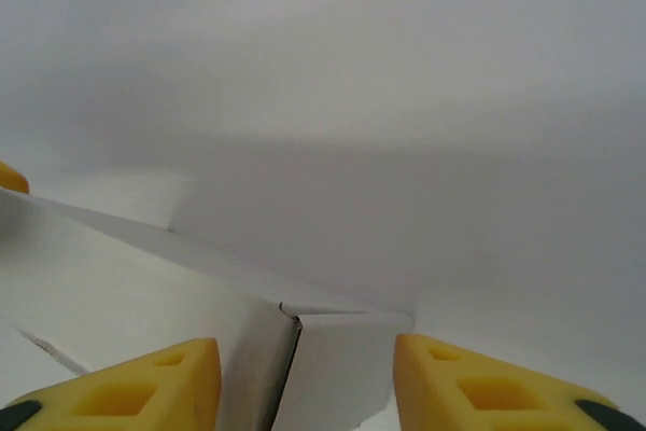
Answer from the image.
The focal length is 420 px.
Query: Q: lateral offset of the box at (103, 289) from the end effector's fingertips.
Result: Left by 58mm.
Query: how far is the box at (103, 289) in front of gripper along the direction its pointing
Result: 28mm.
